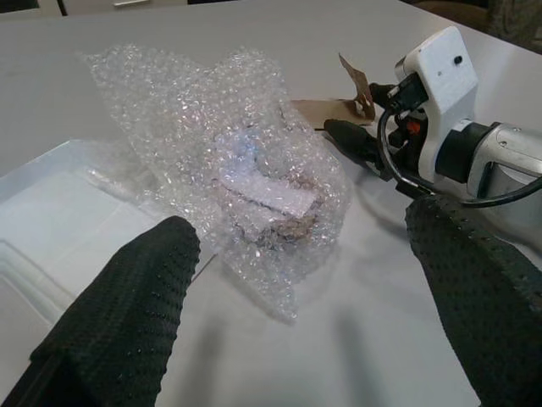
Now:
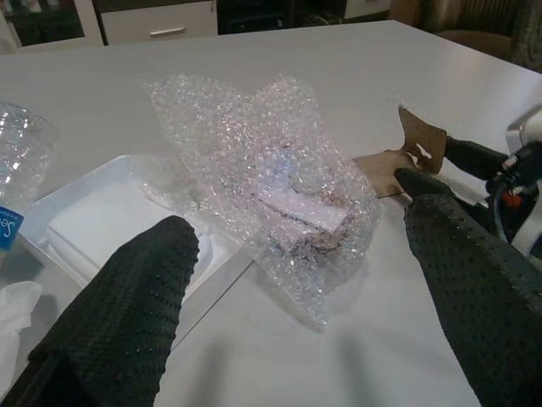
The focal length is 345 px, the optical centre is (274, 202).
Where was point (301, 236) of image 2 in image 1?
[267, 225]
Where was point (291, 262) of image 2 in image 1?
[257, 253]
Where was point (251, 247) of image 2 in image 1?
[212, 239]
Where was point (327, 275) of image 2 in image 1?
[296, 263]
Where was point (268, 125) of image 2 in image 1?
[230, 103]
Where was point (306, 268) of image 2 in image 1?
[273, 259]
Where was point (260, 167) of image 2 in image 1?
[221, 149]
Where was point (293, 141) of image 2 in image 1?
[257, 119]
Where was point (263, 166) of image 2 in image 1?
[225, 148]
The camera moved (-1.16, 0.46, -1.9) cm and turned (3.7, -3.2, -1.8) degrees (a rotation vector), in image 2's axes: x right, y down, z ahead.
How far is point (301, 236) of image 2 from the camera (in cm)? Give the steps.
In image 1: (267, 225)
Lens distortion: small
With the camera's turn undone = (267, 225) rotated by (-3.7, 3.2, 1.8) degrees = (285, 248)
Disparity in x = 285 - 301 = -16 px
Pixels from centre = 285 - 274 = 11 px
Depth = (focal length · move right - pixels from centre · move ahead) / disparity = (345 · (-1.16) - 11 · (-1.9)) / (-16) = (-400.2 - (-20.9)) / (-16) = -379.3 / (-16) = 23.7 cm
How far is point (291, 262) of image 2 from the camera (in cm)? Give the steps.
In image 1: (257, 253)
Lens distortion: small
With the camera's turn undone = (257, 253) rotated by (-3.7, 3.2, 1.8) degrees = (274, 276)
Disparity in x = 274 - 291 = -17 px
Pixels from centre = 274 - 274 = 0 px
Depth = (focal length · move right - pixels from centre · move ahead) / disparity = (345 · (-1.16) - 0 · (-1.9)) / (-17) = (-400.2 - 0) / (-17) = -400.2 / (-17) = 23.5 cm
